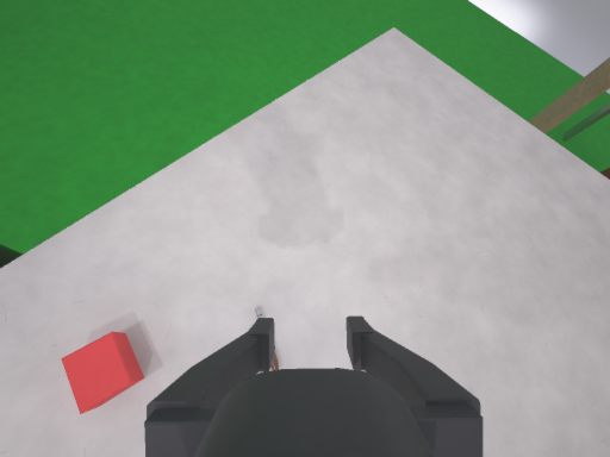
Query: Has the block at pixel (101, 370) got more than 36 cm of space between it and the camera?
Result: no
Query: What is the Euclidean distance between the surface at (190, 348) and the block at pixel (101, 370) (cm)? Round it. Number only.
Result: 8
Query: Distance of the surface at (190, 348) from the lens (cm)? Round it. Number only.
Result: 28
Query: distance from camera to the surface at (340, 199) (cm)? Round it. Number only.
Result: 41
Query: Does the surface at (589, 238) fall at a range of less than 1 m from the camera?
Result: yes
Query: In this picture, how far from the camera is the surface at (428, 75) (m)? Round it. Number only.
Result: 0.61
